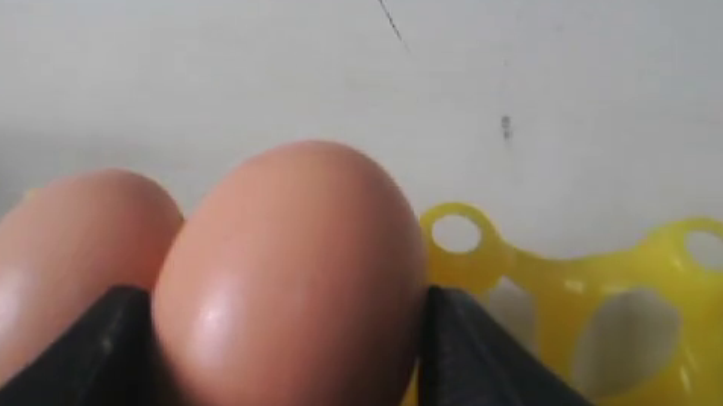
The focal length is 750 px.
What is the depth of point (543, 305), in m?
0.176
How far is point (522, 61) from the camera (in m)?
0.222
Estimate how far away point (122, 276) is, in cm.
12.6
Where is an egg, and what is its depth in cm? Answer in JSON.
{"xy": [290, 290], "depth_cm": 10.0}
